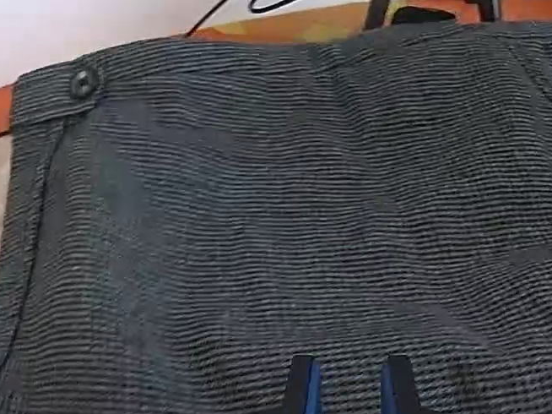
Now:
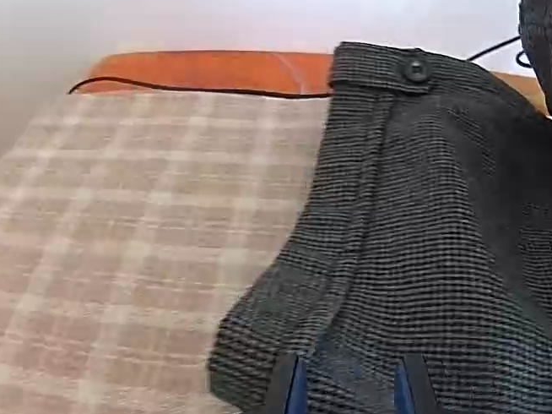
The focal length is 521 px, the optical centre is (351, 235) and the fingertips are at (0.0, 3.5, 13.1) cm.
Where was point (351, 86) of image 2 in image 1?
[24, 127]
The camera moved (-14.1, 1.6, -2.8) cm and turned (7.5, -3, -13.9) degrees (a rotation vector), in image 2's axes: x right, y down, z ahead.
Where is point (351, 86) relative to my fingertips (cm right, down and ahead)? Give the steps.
Match in image 1: (24, 127)
Lens distortion: too large to triangulate
Depth by eye ≈ 27.4 cm
Right of the camera ≈ 0.0 cm
Down from the camera ≈ -8.1 cm
Offset = (right, down, depth) - fingertips = (0.0, -8.1, 27.4) - (0.0, 3.5, 13.1) = (0.0, -11.6, 14.3) cm
Is that point where the fingertips would close? no
